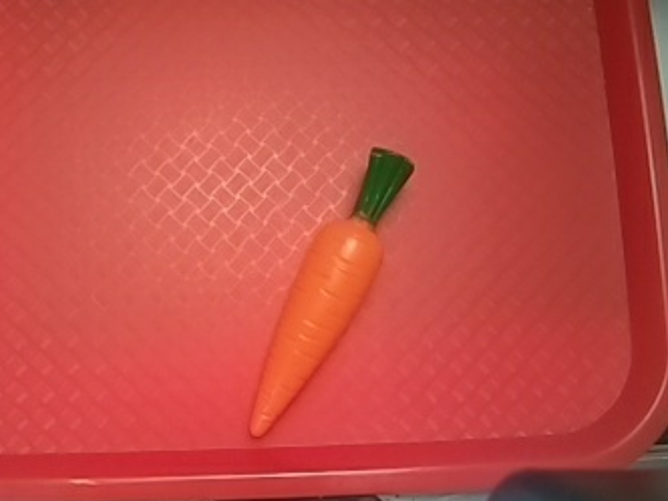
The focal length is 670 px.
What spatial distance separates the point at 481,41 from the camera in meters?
0.33

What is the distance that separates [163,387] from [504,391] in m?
0.15

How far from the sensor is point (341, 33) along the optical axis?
31.6cm

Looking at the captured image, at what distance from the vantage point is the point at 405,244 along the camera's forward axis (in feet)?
1.00

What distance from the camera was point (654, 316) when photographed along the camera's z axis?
31.1 cm

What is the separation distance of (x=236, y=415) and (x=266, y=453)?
0.02m

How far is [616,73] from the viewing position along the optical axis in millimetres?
333

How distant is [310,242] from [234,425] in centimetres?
8.7

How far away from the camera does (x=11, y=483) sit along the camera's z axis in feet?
0.82

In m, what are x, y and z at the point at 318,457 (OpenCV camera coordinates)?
(-0.005, 0.087, 0.279)

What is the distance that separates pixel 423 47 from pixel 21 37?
0.610ft

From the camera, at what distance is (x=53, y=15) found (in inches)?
11.55

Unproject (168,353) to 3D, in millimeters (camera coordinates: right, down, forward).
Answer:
(-70, 44, 279)

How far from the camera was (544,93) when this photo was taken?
1.083 ft

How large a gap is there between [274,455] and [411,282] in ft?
0.32

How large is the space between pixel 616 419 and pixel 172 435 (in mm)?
194

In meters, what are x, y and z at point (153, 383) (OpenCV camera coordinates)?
(-0.076, 0.057, 0.276)

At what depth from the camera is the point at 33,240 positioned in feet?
0.91
